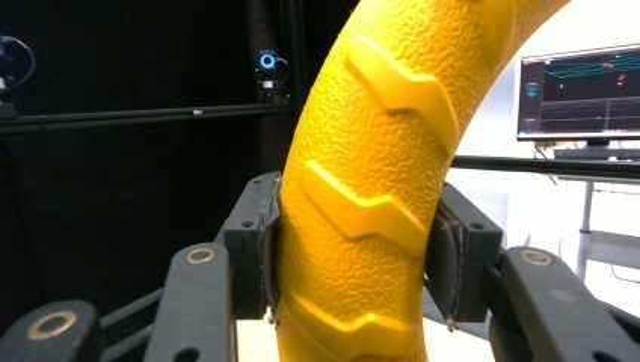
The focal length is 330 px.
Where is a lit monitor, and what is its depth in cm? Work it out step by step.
Location: (578, 91)
Endpoints: (577, 54), (580, 134)
Size in pixels = sqrt((580 - 577)^2 + (134 - 54)^2) = 80 px
True size ≈ 31.8 cm
Depth = focal length * true size / size in pixels = 330 * 31.8 / 80 = 131.2 cm
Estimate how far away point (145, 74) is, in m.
1.11
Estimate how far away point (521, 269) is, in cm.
6.5
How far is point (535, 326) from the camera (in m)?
0.06
